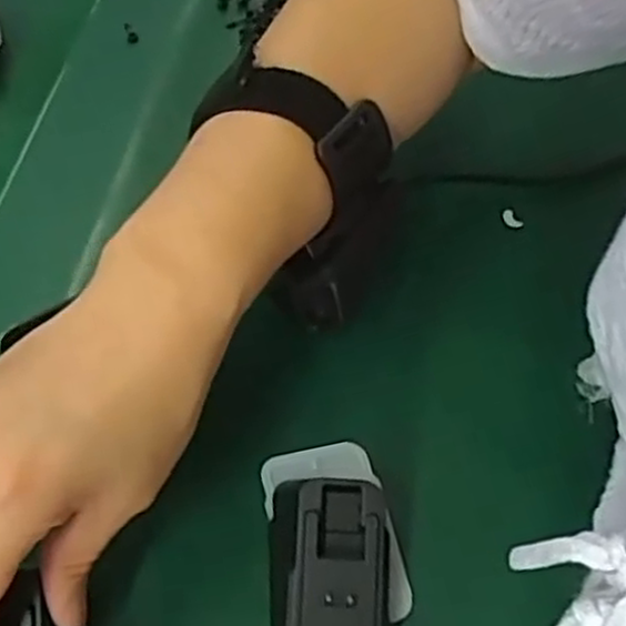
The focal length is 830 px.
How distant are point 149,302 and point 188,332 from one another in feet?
0.05

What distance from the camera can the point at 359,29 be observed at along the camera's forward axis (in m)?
0.32

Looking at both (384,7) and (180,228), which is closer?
(180,228)

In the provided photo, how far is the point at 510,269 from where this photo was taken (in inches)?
15.88

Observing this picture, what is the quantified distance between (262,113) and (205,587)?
17.5 cm

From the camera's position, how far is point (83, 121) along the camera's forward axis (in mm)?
500

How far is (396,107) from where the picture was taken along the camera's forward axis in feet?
1.08

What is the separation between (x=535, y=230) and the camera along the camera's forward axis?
41.9 centimetres

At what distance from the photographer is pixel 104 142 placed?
51.9 cm

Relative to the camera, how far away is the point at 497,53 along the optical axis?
325mm

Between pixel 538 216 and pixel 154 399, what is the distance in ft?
0.80

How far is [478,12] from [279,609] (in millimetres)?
228

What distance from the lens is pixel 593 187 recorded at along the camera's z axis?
0.44 meters

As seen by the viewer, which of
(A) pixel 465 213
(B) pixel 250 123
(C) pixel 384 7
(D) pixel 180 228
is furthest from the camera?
(A) pixel 465 213

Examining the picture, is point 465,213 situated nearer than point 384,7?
No

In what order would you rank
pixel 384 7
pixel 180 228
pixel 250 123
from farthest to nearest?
1. pixel 384 7
2. pixel 250 123
3. pixel 180 228

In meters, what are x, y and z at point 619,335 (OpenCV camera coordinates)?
(0.090, 0.007, 0.268)

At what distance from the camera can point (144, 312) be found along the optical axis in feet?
0.82

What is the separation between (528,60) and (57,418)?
22.2cm

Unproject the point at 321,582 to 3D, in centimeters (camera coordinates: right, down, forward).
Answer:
(0.2, 9.3, 29.3)

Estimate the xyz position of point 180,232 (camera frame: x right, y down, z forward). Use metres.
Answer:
(-0.042, -0.025, 0.260)

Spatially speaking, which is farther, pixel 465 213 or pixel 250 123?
pixel 465 213

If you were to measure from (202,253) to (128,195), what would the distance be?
0.18 meters
